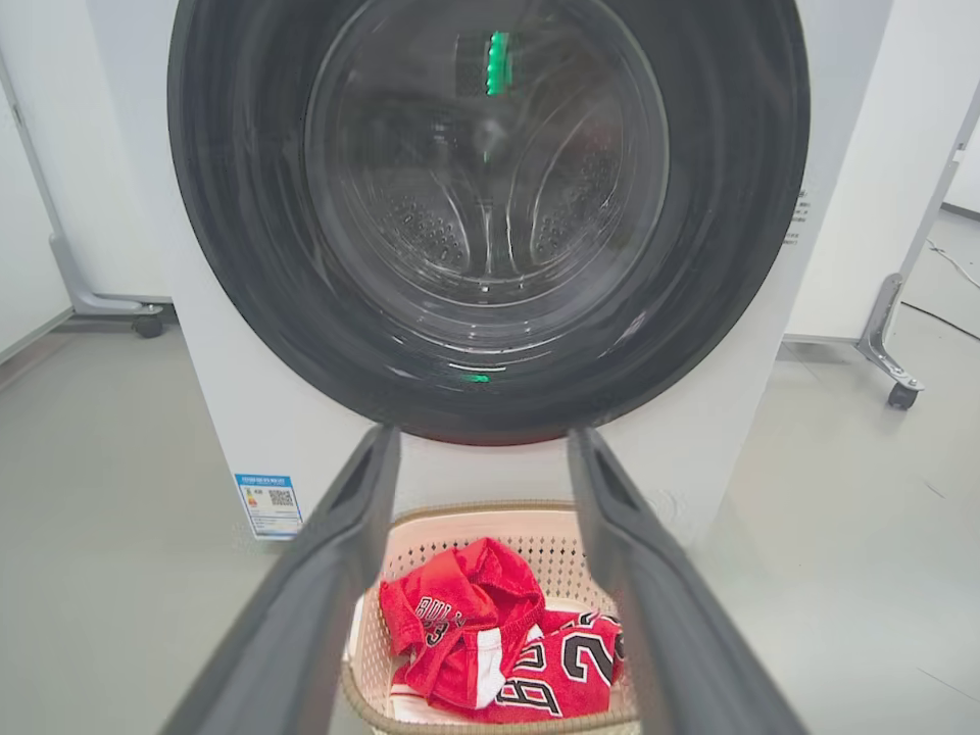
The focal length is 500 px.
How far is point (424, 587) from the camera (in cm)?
45.5
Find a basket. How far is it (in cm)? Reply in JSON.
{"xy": [452, 516], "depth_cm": 50.1}
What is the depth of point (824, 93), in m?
0.348
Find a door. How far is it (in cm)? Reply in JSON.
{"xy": [488, 205], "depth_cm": 43.7}
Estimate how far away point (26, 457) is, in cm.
72.3
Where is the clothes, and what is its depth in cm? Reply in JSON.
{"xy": [494, 642], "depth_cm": 43.3}
